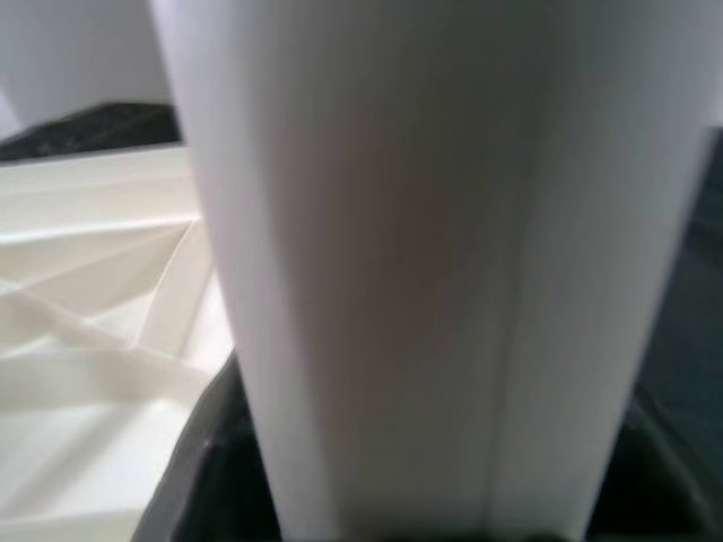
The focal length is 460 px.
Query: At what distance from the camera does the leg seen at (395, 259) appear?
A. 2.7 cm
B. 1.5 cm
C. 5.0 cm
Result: C
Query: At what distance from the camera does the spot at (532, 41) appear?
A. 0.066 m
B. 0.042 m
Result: B
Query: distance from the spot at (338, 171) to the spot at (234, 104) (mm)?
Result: 14 mm
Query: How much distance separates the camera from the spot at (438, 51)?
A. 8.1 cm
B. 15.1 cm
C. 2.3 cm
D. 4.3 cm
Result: D
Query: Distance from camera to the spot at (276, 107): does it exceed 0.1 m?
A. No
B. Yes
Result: A
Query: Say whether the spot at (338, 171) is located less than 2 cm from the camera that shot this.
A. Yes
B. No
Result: B
